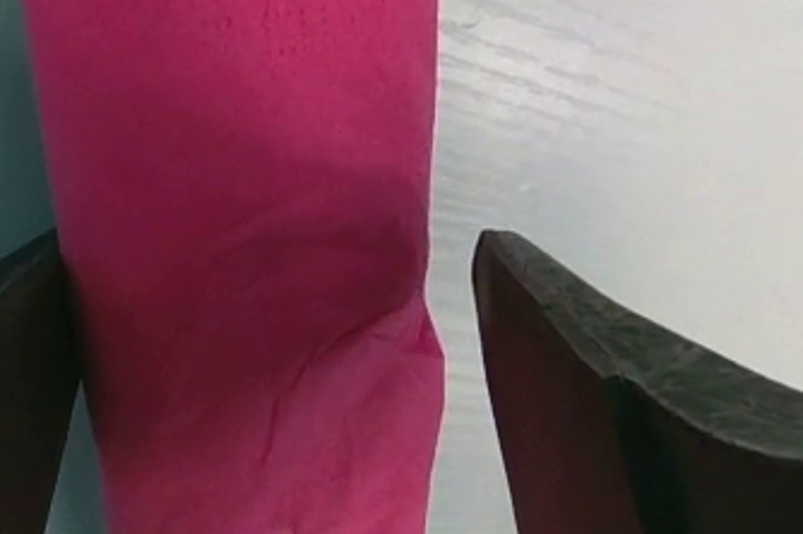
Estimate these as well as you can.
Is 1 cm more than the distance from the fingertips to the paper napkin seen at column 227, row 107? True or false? false
